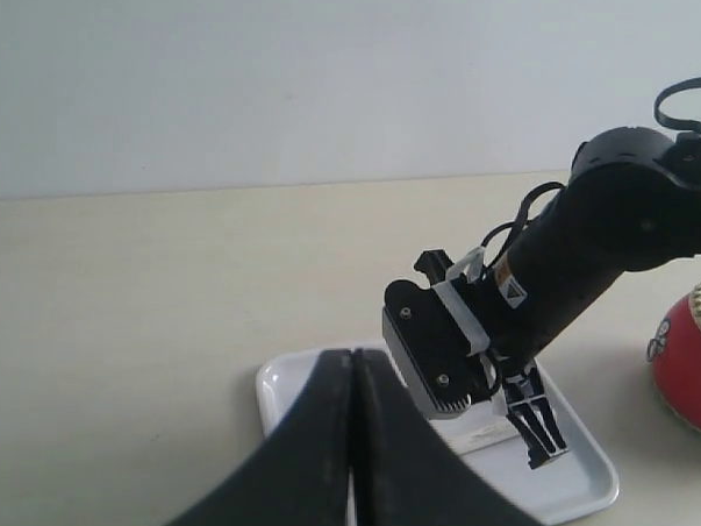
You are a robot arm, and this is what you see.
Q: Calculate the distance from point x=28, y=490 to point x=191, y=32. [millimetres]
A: 438
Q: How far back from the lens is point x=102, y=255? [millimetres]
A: 613
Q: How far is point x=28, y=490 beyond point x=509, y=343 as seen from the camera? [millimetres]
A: 71
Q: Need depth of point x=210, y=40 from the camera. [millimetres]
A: 597
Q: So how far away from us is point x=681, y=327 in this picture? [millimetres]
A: 490
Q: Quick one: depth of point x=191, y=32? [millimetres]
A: 587
